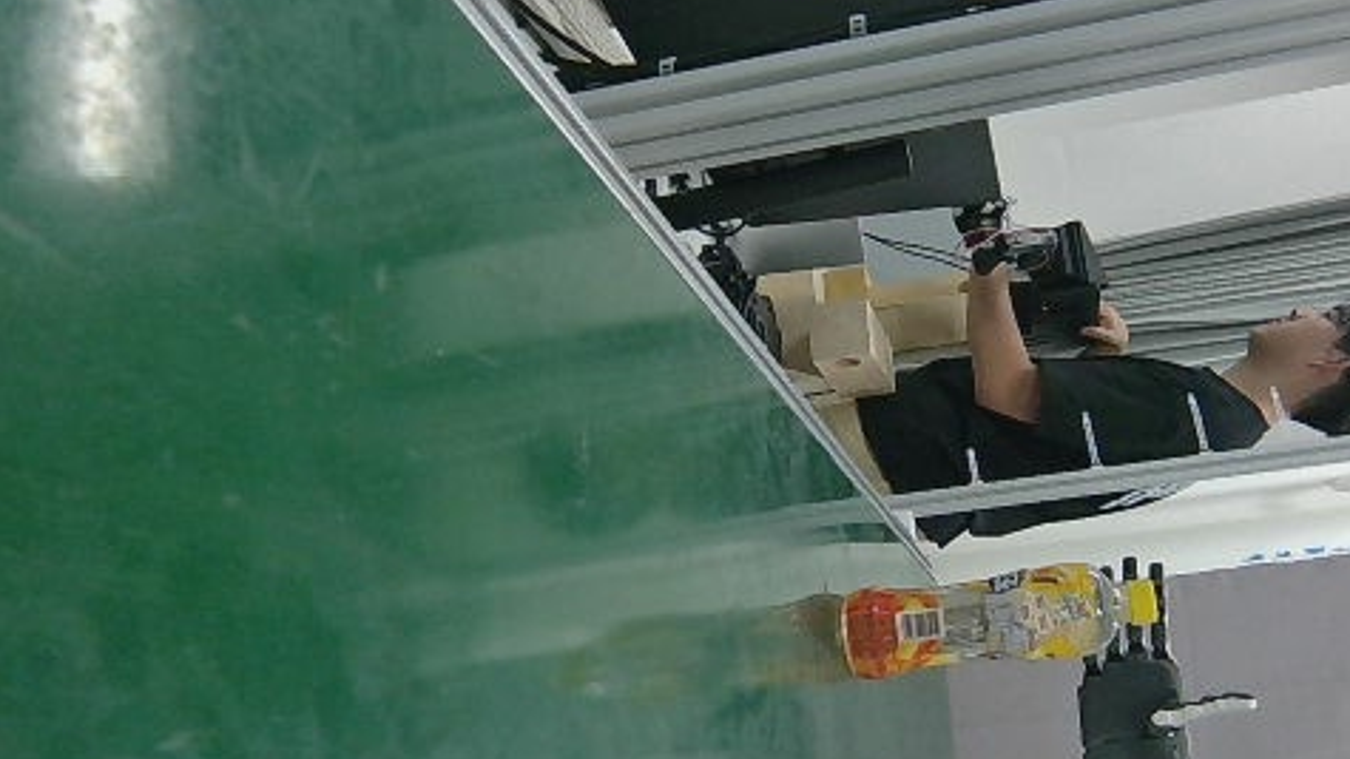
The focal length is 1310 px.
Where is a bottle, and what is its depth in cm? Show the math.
Location: (1061, 609)
Edge pixels: (978, 581), (986, 655)
Apparent span = sqrt((986 - 978)^2 + (655 - 581)^2) = 74 px
Actual span: about 5.7 cm
Depth = focal length * actual span / apparent span = 1310 * 5.7 / 74 = 100.9 cm
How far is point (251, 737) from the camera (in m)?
0.26
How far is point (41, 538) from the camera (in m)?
0.21
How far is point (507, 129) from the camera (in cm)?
43.0
